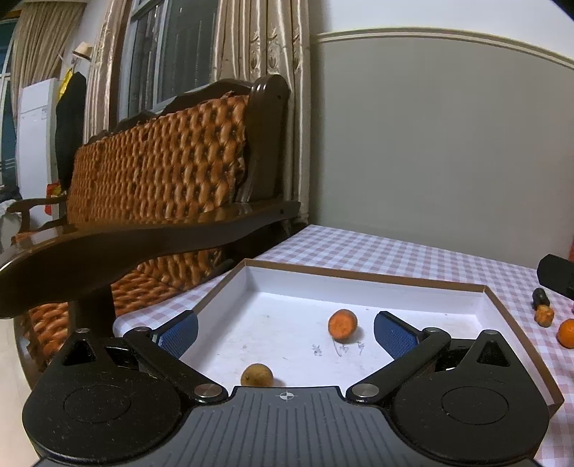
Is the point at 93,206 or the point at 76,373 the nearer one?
the point at 76,373

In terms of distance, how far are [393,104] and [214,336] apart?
61.2cm

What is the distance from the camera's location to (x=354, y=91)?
0.580m

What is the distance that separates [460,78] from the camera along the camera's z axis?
1.412 ft

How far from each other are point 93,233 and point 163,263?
466mm

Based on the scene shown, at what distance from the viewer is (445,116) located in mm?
483

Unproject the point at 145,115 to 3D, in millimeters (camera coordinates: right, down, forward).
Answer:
(-564, -522, 868)

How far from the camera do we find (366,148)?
0.609 meters

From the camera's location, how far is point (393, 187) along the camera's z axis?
0.600 m

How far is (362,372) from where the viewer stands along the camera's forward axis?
0.696ft

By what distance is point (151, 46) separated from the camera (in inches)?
49.73

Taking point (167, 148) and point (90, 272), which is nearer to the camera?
point (90, 272)

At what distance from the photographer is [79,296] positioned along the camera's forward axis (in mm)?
241

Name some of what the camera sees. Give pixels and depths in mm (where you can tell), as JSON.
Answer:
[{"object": "tray", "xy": [423, 286], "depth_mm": 291}, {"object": "checked cloth", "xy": [395, 252], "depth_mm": 514}, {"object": "brown longan", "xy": [256, 375]}, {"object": "orange-red fruit", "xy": [342, 324], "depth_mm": 248}]

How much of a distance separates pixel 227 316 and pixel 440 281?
256mm

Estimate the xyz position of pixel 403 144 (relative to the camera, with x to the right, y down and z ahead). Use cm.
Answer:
(27.3, -24.0, 55.8)

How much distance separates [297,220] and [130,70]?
1680 mm

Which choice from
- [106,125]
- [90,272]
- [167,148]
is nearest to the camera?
[90,272]
